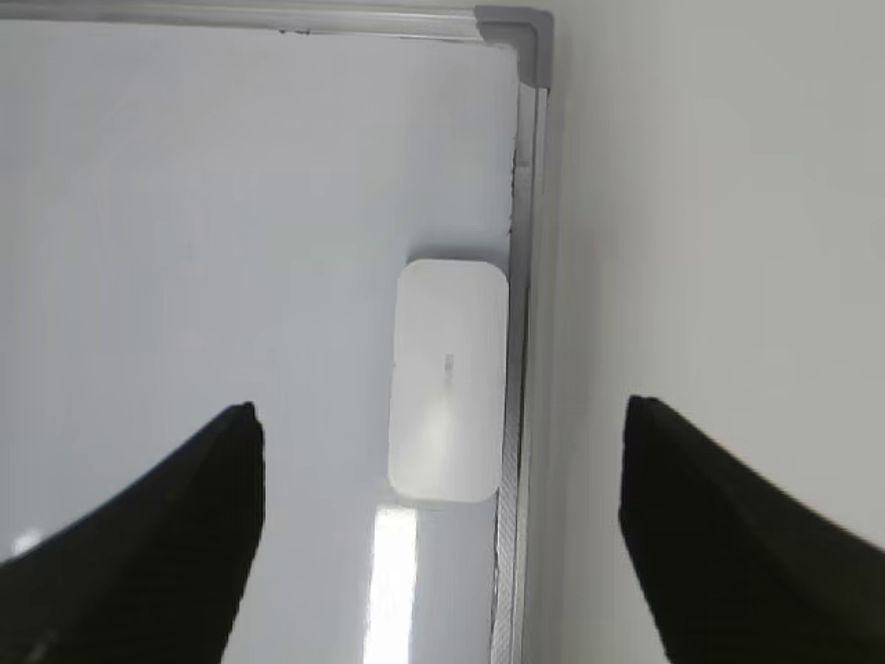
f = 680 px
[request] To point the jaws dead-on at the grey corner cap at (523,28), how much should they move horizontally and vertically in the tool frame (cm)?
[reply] Go 5.6 centimeters right and 5.6 centimeters up.
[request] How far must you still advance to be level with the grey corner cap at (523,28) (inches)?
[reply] Looks like 13.0 inches.
